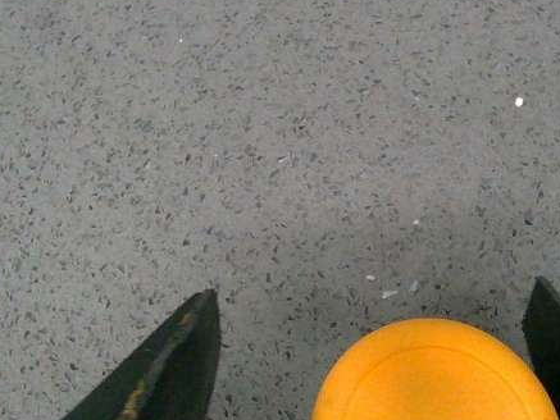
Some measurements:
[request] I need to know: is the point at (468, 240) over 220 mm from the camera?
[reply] Nope
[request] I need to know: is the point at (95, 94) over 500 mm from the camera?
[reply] Nope
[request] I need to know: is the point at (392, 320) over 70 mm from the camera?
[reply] Yep
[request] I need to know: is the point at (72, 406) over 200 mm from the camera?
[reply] Nope
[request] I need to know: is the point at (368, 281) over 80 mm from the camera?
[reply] Yep
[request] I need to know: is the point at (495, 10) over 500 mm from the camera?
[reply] Nope
